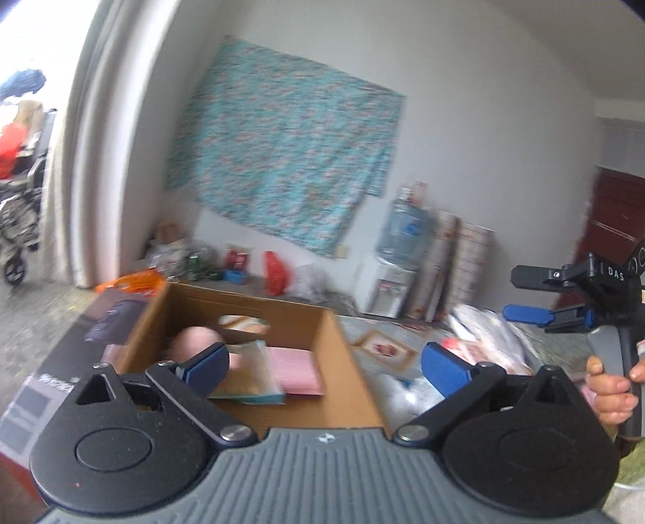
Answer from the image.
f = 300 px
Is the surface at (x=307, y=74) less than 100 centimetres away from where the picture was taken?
No.
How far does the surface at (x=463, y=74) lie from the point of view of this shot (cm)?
169.6 centimetres.
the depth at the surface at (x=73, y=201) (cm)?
104.7 centimetres.
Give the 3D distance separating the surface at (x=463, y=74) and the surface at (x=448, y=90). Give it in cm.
22.3 centimetres.
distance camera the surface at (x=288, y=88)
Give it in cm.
162.0 centimetres.
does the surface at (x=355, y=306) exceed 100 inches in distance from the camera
No.
